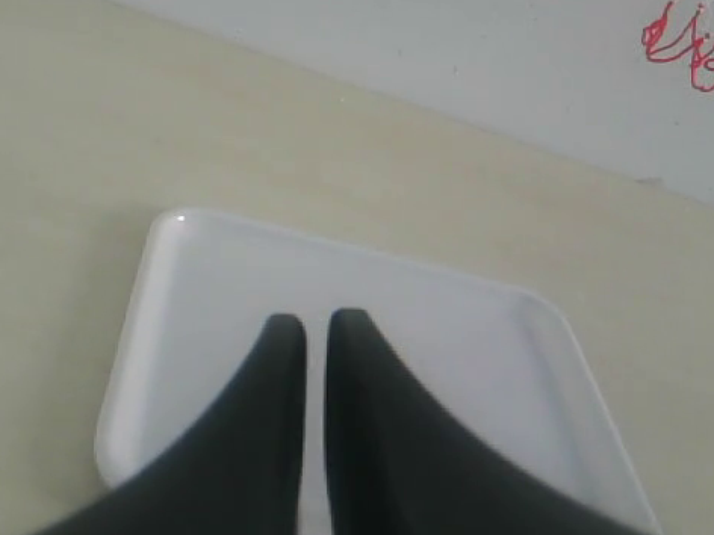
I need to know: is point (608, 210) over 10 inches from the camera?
yes
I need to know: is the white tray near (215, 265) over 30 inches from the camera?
no
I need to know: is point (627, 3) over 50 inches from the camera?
no
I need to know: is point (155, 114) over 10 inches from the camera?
yes
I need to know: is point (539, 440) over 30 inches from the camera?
no
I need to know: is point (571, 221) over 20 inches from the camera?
yes
